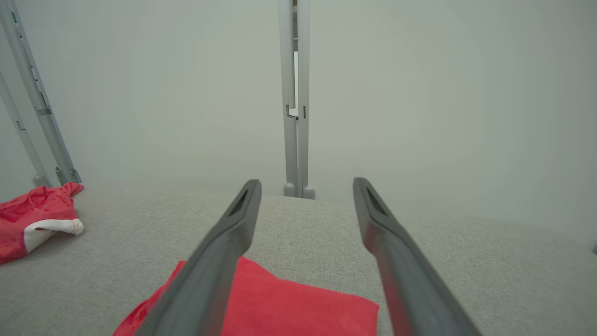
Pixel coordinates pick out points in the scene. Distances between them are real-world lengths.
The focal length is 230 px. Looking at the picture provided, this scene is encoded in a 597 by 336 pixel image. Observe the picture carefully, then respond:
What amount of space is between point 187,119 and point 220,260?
2.725ft

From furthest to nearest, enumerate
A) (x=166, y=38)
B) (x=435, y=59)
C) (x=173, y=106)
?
(x=173, y=106)
(x=166, y=38)
(x=435, y=59)

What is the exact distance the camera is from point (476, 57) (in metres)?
0.55

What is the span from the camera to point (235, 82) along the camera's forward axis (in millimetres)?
708

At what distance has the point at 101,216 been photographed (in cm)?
39.5

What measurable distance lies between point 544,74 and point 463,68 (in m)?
0.19

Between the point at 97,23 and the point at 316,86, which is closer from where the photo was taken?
the point at 316,86

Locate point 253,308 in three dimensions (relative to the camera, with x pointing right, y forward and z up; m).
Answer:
(-0.039, 0.200, -0.124)

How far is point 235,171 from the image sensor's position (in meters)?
0.83

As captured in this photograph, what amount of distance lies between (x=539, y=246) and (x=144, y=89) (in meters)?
1.07

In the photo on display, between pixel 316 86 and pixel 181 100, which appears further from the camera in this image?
pixel 181 100

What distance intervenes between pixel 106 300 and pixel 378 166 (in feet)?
2.18

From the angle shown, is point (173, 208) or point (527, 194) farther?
point (527, 194)

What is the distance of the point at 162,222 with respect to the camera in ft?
1.23

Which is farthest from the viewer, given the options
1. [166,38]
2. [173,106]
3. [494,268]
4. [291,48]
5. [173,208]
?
[173,106]

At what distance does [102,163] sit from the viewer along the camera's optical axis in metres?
0.96

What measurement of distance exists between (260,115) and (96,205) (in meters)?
0.47

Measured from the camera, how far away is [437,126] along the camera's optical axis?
625 mm

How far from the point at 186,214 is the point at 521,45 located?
82.0 centimetres

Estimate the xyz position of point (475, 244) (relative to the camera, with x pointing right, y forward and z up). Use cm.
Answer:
(26.0, 33.1, -11.4)

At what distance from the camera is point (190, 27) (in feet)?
2.21

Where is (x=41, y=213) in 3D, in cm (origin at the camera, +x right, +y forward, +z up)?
(-37.0, 31.4, -6.7)

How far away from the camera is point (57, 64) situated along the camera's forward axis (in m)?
0.82
